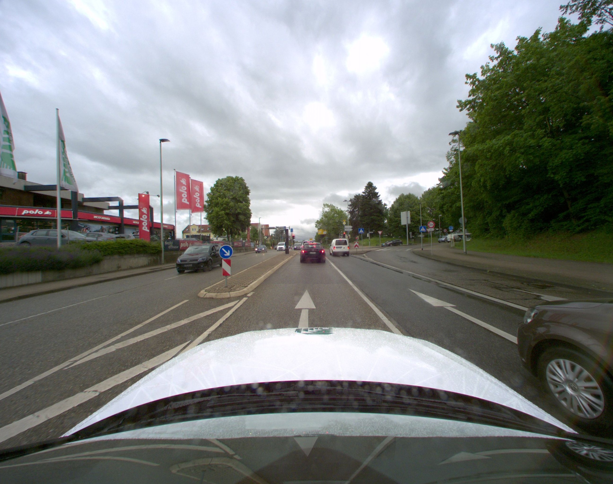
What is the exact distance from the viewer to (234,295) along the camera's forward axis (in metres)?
6.36

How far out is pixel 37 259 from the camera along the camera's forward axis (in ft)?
32.9

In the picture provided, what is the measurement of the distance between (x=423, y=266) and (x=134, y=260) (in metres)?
19.1

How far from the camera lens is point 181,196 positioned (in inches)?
924

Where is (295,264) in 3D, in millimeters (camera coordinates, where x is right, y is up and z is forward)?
(-1013, -1574, 15592)

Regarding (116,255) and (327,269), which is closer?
(327,269)

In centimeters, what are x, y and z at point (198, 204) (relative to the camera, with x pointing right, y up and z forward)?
(-1292, 413, 2637)

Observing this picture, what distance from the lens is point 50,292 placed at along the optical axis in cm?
869

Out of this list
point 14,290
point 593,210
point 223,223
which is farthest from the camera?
point 223,223

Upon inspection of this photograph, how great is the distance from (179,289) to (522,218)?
25445 millimetres

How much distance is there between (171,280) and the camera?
10.2 metres

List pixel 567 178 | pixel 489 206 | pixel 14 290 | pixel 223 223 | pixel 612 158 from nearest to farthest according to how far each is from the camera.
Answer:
1. pixel 14 290
2. pixel 612 158
3. pixel 567 178
4. pixel 489 206
5. pixel 223 223

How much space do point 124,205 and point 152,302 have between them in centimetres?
4803

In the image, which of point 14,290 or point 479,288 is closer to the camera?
point 479,288

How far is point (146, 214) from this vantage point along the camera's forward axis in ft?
61.5

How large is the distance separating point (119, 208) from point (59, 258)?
39.9 m

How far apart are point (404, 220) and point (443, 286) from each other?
50.5 m

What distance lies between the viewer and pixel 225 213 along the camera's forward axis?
5243cm

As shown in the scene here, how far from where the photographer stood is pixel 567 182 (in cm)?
1520

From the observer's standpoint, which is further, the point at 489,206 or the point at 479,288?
the point at 489,206

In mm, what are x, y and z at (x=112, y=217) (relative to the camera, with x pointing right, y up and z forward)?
(-29386, 3361, 33940)

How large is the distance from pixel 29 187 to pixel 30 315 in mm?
36678

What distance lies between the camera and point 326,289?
7.24m
